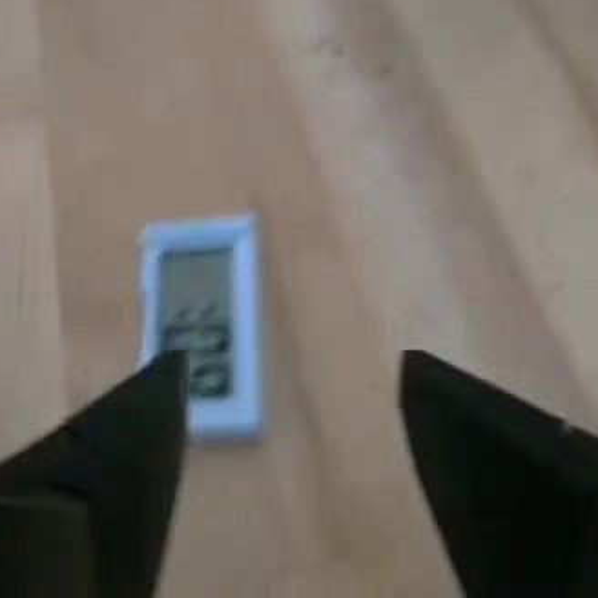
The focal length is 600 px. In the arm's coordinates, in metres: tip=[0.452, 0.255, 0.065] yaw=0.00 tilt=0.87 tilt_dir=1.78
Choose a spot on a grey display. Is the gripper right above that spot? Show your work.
Grey display: pixel (201, 327)
Where the gripper would land: (326, 441)
Error right in the image ≈ -0.033 m
Error up in the image ≈ 0.032 m
Image right, in the arm's axes = (cos(yaw), sin(yaw)) = (cos(0.00), sin(0.00)) = (1.000, 0.000)
Image up, in the arm's axes = (-sin(yaw), cos(yaw)) = (0.000, 1.000)
Move = error right × image right + error up × image up = -0.033 × (1.000, 0.000) + 0.032 × (0.000, 1.000) = (-0.033, 0.032) m
New position = tip + move = (0.452, 0.255) + (-0.033, 0.032) = (0.419, 0.287) m
Distance to move = √((-0.033)² + 0.032²) = 0.046 m
Lined up (within 0.02 m)? 0.046 ≥ 0.02, so no
